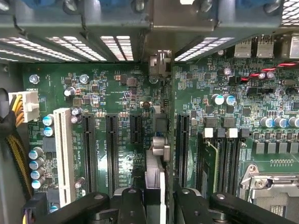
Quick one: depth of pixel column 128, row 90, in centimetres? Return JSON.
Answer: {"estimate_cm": 17.2}
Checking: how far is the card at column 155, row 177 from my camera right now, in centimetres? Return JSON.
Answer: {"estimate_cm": 12.2}
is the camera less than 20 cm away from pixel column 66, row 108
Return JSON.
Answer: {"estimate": true}
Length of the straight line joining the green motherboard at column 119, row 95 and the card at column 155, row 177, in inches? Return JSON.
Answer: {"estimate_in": 3.1}
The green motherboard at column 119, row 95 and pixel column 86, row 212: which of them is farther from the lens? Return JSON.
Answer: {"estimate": "green motherboard at column 119, row 95"}
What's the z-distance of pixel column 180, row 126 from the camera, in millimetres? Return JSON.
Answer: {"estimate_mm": 171}
